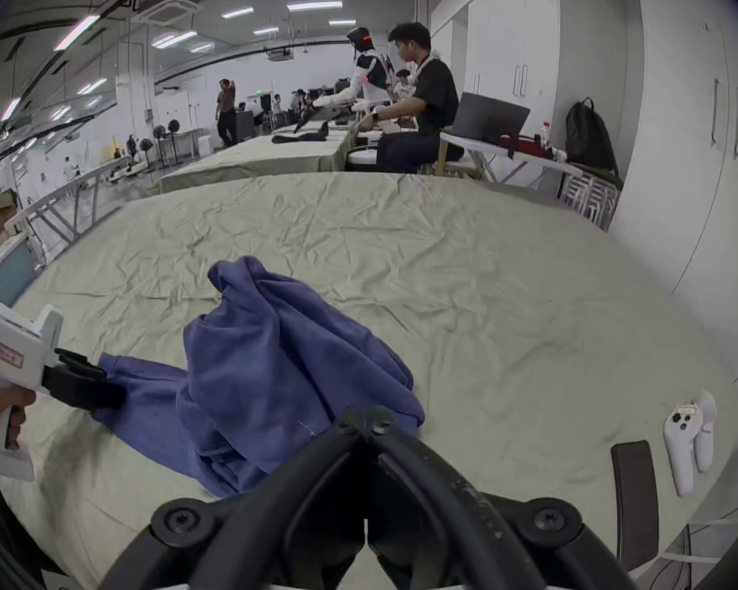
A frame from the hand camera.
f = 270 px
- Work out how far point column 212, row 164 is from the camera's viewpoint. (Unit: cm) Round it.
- About 127 centimetres
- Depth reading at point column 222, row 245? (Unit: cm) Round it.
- About 49 centimetres
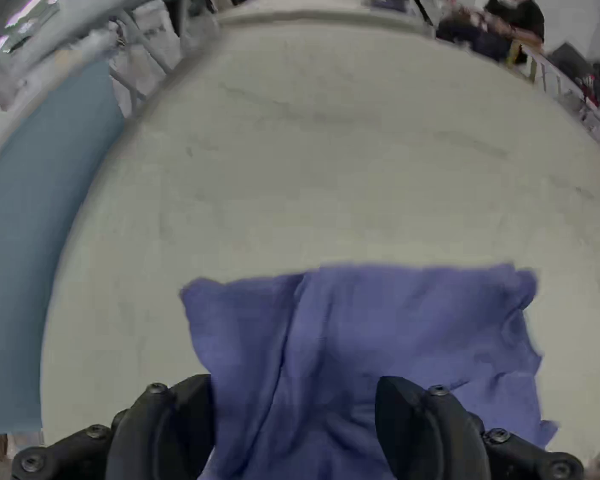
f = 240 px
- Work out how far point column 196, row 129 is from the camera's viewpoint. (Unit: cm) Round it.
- About 30 centimetres
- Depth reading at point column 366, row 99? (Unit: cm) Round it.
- About 34 centimetres
